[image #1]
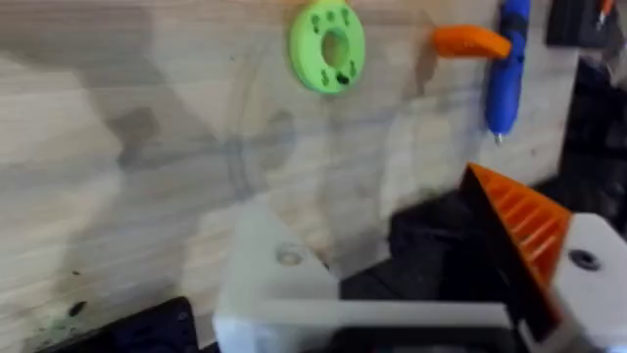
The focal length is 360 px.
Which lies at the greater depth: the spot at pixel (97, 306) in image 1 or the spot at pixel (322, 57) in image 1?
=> The spot at pixel (322, 57) in image 1
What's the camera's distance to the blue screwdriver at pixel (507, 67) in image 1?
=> 0.564 m
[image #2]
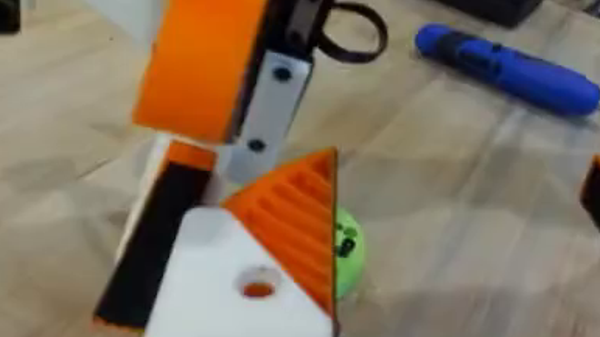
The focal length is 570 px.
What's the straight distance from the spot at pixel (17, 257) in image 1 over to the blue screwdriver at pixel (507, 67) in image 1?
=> 0.650 m
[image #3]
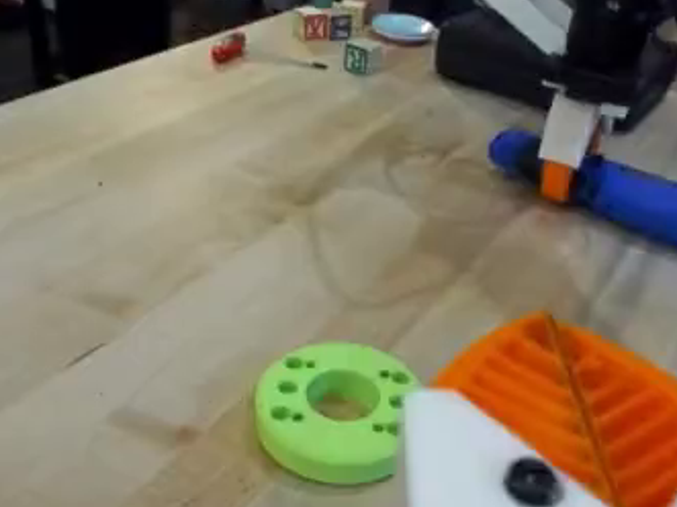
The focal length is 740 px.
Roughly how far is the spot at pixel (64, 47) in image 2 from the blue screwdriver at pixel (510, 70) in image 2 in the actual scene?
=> 0.444 m
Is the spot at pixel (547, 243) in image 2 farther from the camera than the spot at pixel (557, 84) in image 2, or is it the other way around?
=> The spot at pixel (557, 84) in image 2
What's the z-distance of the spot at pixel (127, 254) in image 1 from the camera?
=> 0.302 m
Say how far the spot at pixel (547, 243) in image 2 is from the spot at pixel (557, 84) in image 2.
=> 0.211 m
